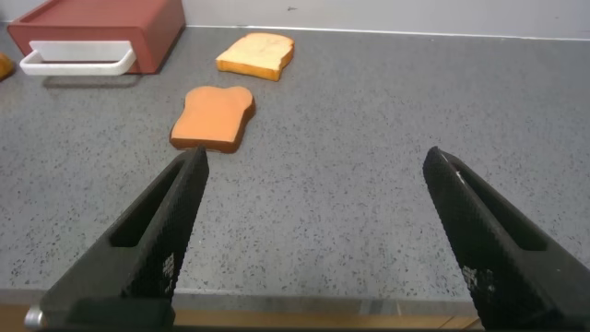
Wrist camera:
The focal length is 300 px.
The longest side of the handle is approximately 15.5 cm.
